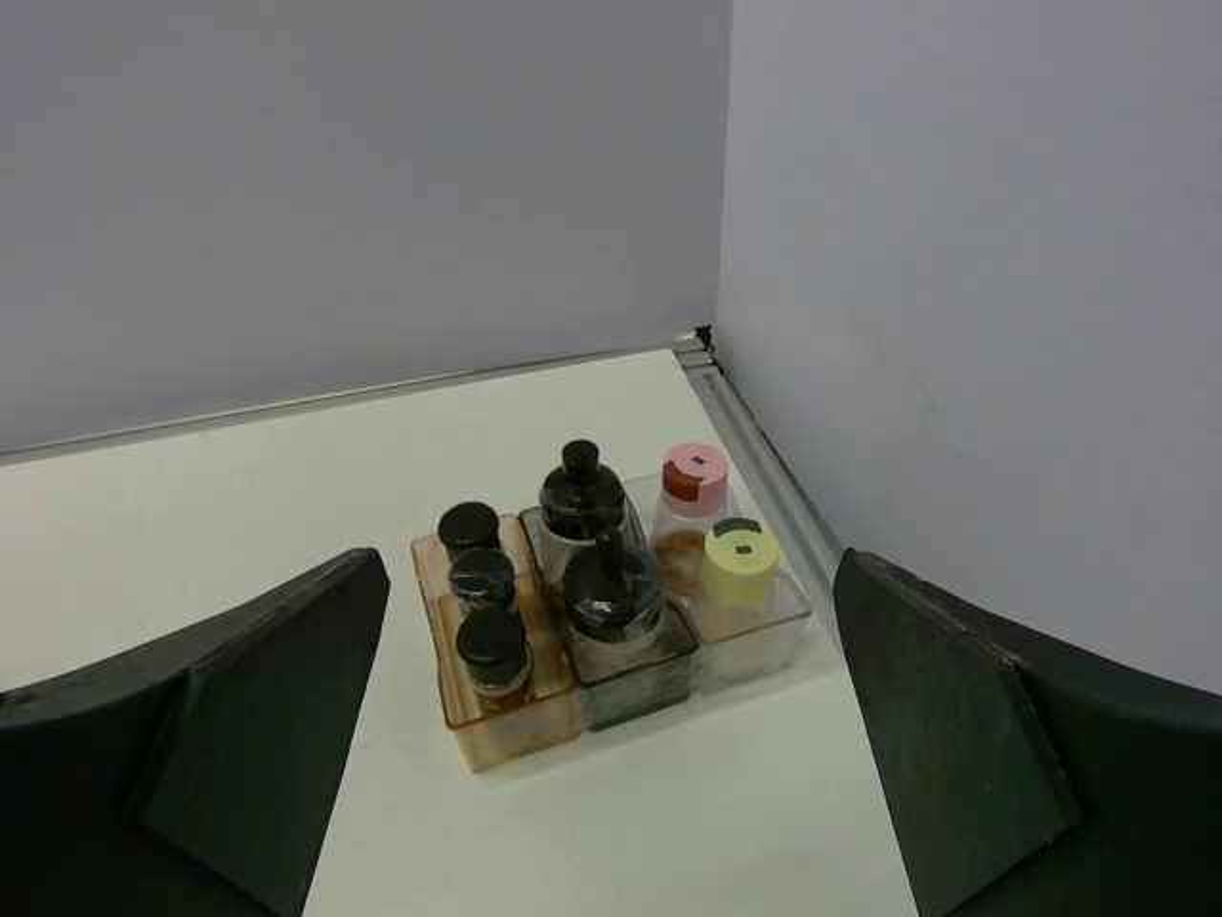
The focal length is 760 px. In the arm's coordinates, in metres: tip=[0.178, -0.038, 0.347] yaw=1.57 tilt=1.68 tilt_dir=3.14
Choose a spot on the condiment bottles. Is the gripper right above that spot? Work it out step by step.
Condiment bottles: at (579, 501)
Spot straight below the gripper: below the picture
Gap right in the picture ≈ -0.030 m
Gap up in the picture ≈ 0.252 m
Picture right, in the arm's axes = (cos(yaw), sin(yaw)) = (cos(1.57), sin(1.57)) = (0.001, 1.000)
Picture up, in the arm's axes = (-sin(yaw), cos(yaw)) = (-1.000, 0.001)
Move = gap right × picture right + gap up × picture up = -0.030 × (0.001, 1.000) + 0.252 × (-1.000, 0.001) = (-0.252, -0.030) m
Target = tip + move = (0.178, -0.038) + (-0.252, -0.030) = (-0.074, -0.068) m
Distance to move = √((-0.252)² + (-0.030)²) = 0.254 m
Lined up (within 0.02 m)? 0.254 ≥ 0.02, so no
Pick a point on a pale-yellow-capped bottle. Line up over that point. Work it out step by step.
Pale-yellow-capped bottle: at (739, 560)
Spot straight below the gripper: below the picture
Gap right in the picture ≈ 0.070 m
Gap up in the picture ≈ 0.201 m
Picture right, in the arm's axes = (cos(yaw), sin(yaw)) = (cos(1.57), sin(1.57)) = (0.001, 1.000)
Picture up, in the arm's axes = (-sin(yaw), cos(yaw)) = (-1.000, 0.001)
Move = gap right × picture right + gap up × picture up = 0.070 × (0.001, 1.000) + 0.201 × (-1.000, 0.001) = (-0.201, 0.070) m
Target = tip + move = (0.178, -0.038) + (-0.201, 0.070) = (-0.023, 0.032) m
Distance to move = √((-0.201)² + 0.070²) = 0.213 m
Lined up before the move (within 0.02 m)? 0.213 ≥ 0.02, so no
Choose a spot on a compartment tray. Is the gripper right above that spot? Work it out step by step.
Compartment tray: at (508, 742)
Spot straight below the gripper: below the picture
Gap right in the picture ≈ -0.078 m
Gap up in the picture ≈ 0.131 m
Picture right, in the arm's axes = (cos(yaw), sin(yaw)) = (cos(1.57), sin(1.57)) = (0.001, 1.000)
Picture up, in the arm's axes = (-sin(yaw), cos(yaw)) = (-1.000, 0.001)
Move = gap right × picture right + gap up × picture up = -0.078 × (0.001, 1.000) + 0.131 × (-1.000, 0.001) = (-0.131, -0.078) m
Target = tip + move = (0.178, -0.038) + (-0.131, -0.078) = (0.047, -0.116) m
Distance to move = √((-0.131)² + (-0.078)²) = 0.152 m
Lined up (within 0.02 m)? 0.152 ≥ 0.02, so no
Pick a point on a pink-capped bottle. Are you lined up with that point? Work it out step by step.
Pink-capped bottle: at (692, 482)
Spot straight below the gripper: below the picture
Gap right in the picture ≈ 0.046 m
Gap up in the picture ≈ 0.270 m
Picture right, in the arm's axes = (cos(yaw), sin(yaw)) = (cos(1.57), sin(1.57)) = (0.001, 1.000)
Picture up, in the arm's axes = (-sin(yaw), cos(yaw)) = (-1.000, 0.001)
Move = gap right × picture right + gap up × picture up = 0.046 × (0.001, 1.000) + 0.270 × (-1.000, 0.001) = (-0.270, 0.046) m
Target = tip + move = (0.178, -0.038) + (-0.270, 0.046) = (-0.092, 0.008) m
Distance to move = √((-0.270)² + 0.046²) = 0.274 m
Lined up (within 0.02 m)? 0.274 ≥ 0.02, so no
